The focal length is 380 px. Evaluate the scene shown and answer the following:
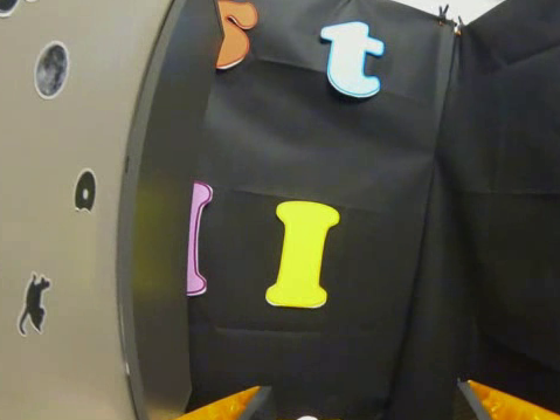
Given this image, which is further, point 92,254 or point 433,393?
point 433,393

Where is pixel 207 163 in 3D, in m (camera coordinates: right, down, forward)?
(-0.181, -0.129, 0.908)

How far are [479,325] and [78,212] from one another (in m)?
0.832

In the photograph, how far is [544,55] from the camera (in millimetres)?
617

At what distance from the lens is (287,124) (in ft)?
3.117

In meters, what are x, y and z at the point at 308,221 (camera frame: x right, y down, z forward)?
(0.073, 0.035, 0.973)

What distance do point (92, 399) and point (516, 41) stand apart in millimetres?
1117

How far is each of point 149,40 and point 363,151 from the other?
0.721 metres

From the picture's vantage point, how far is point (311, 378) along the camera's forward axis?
3.264 feet

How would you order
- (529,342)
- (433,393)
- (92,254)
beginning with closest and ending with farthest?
(92,254) → (529,342) → (433,393)

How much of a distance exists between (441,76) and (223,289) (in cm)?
95.4

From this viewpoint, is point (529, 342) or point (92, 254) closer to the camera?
point (92, 254)

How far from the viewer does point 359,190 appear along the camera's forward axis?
3.262 ft

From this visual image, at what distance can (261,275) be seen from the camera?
0.955 m

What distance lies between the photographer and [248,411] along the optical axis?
12.4cm

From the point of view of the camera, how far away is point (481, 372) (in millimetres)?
698

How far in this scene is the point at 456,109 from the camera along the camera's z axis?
3.161 feet
